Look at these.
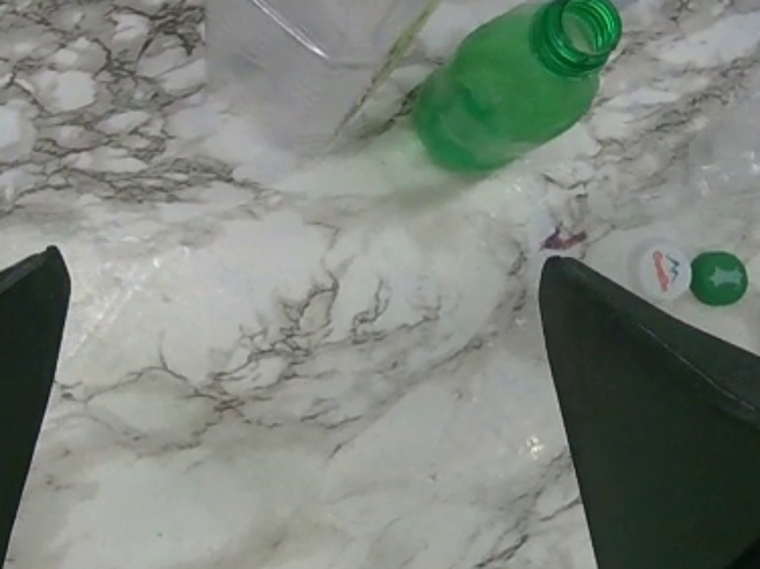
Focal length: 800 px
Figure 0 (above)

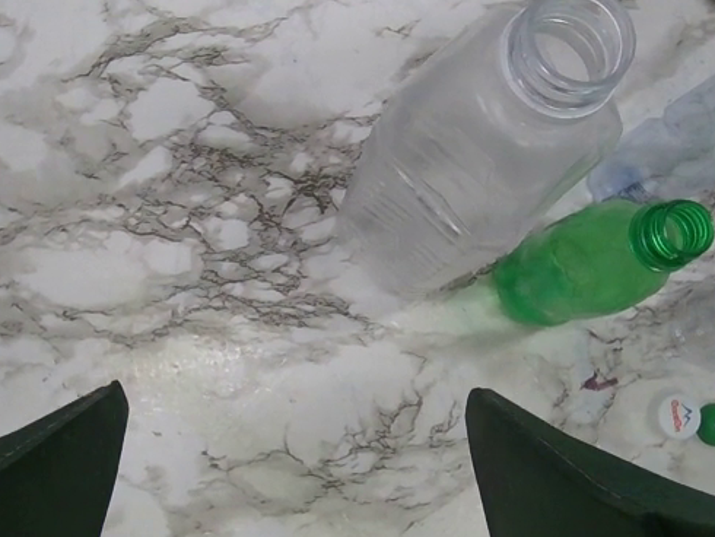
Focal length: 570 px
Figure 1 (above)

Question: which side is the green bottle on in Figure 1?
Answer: Right

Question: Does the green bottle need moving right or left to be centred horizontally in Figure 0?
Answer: Left

